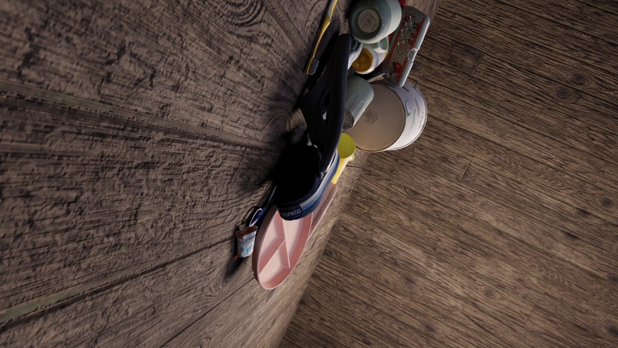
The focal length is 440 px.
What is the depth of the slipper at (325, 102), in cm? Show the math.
Edges: (338, 35), (323, 172)
Actual size parallel to the image plane ~ 25.4 cm
Apparent size = sqrt((338 - 323)**2 + (172 - 35)**2) = 138 px
Distance from the camera = focal length * actual size / apparent size = 440 * 25.4 / 138 = 81.0 cm
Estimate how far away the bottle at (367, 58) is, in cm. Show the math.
Edges: (384, 37), (362, 74)
Actual size parallel to the image plane ~ 10.2 cm
Apparent size = sqrt((384 - 362)**2 + (74 - 37)**2) = 43 px
Distance from the camera = focal length * actual size / apparent size = 440 * 10.2 / 43 = 104.4 cm
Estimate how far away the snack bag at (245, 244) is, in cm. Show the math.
Edges: (245, 227), (245, 257)
Actual size parallel to the image plane ~ 5.6 cm
Apparent size = 257 - 227 = 30 px
Distance from the camera = focal length * actual size / apparent size = 440 * 5.6 / 30 = 82.1 cm
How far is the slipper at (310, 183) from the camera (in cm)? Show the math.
Edges: (318, 149), (283, 219)
Actual size parallel to the image plane ~ 15.4 cm
Apparent size = sqrt((318 - 283)**2 + (219 - 149)**2) = 78 px
Distance from the camera = focal length * actual size / apparent size = 440 * 15.4 / 78 = 86.9 cm
